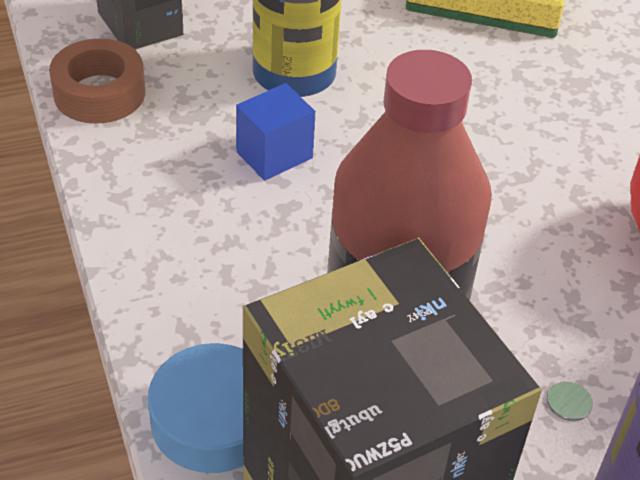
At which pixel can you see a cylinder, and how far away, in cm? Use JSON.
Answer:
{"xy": [199, 408], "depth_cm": 49.5}

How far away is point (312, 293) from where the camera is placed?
0.399 meters

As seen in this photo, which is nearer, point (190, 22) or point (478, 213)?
point (478, 213)

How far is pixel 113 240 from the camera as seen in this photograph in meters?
0.586

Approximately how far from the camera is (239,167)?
2.054ft

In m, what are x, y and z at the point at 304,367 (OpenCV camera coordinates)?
(-0.005, 0.041, 0.377)

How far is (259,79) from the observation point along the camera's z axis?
26.42 inches

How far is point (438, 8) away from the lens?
0.722 meters

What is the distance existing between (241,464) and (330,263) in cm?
9.9

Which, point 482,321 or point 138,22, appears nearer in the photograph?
point 482,321

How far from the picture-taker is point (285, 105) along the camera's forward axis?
0.610 metres

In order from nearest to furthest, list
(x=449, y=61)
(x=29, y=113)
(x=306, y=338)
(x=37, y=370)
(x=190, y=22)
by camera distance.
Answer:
(x=306, y=338), (x=449, y=61), (x=190, y=22), (x=37, y=370), (x=29, y=113)

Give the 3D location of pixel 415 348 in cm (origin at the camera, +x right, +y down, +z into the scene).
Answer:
(3.2, 3.6, 38.5)

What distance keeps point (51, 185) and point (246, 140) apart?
113.4cm

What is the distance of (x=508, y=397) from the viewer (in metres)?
0.373

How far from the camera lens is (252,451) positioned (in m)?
0.448

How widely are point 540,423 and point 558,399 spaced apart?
0.015 metres

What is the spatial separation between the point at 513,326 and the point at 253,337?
0.201m
